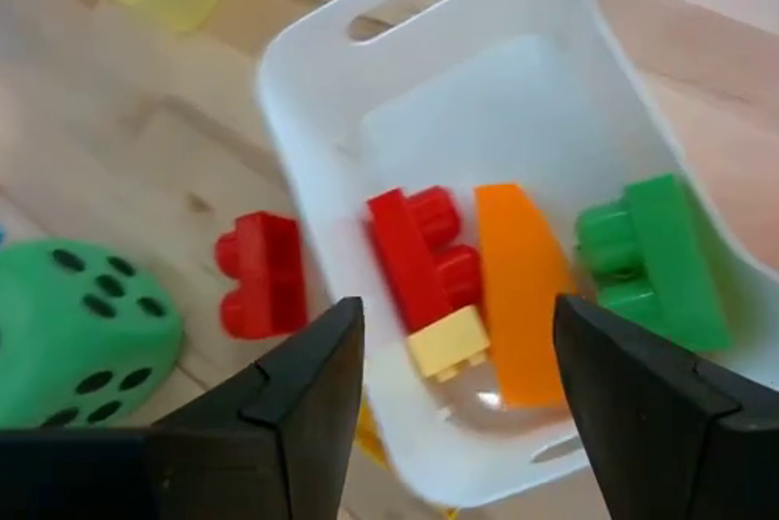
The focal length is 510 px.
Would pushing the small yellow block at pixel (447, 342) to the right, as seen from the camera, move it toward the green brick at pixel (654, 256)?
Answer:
yes
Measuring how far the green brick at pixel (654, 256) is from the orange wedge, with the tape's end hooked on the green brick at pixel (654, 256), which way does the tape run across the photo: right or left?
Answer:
left
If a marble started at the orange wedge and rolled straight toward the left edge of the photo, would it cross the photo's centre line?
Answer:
yes
